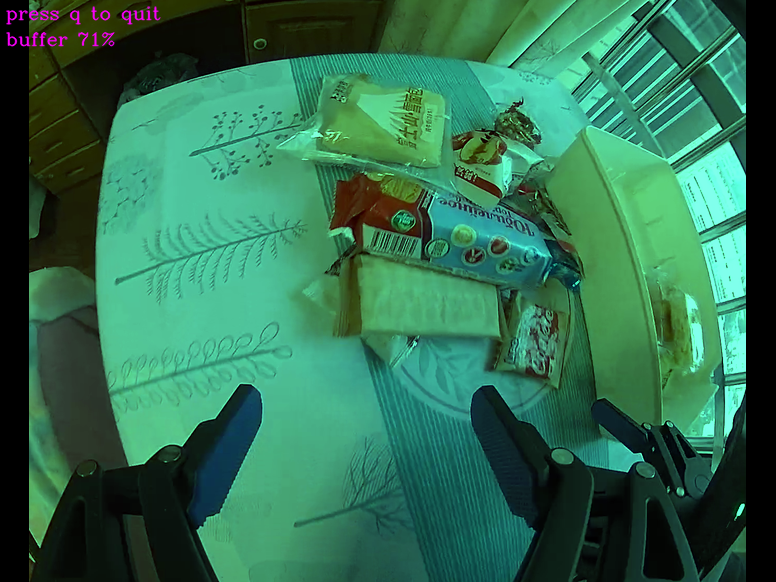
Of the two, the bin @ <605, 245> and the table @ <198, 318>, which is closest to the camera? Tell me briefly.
The table.
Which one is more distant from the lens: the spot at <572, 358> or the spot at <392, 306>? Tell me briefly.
The spot at <572, 358> is deeper.
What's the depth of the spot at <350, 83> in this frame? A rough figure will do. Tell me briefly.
Somewhere near 243 millimetres.
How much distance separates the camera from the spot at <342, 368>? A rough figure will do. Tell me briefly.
It's 222 millimetres away.
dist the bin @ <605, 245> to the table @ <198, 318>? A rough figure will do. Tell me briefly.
Roughly 344 millimetres.
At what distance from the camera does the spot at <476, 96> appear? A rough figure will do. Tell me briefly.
329 millimetres from the camera.
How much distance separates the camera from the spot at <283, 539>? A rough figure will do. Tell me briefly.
About 178 millimetres from the camera.
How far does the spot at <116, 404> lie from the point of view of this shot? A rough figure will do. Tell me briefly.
About 169 millimetres.
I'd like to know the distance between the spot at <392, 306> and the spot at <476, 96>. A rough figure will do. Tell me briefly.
Straight line: 291 millimetres.
